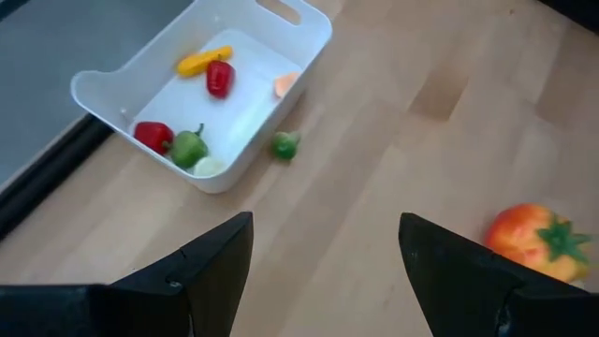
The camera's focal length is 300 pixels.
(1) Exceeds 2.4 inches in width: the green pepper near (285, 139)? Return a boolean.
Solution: False
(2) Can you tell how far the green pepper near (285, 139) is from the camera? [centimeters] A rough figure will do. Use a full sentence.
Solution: From where the picture was taken, the green pepper near (285, 139) is about 30 centimeters away.
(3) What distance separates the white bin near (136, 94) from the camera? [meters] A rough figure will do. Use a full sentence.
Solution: Looking through the camera, the white bin near (136, 94) is about 0.29 meters away.
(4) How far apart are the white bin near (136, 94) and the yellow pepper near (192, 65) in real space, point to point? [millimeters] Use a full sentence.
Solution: The 3D distance between the white bin near (136, 94) and the yellow pepper near (192, 65) comes to 63 millimeters.
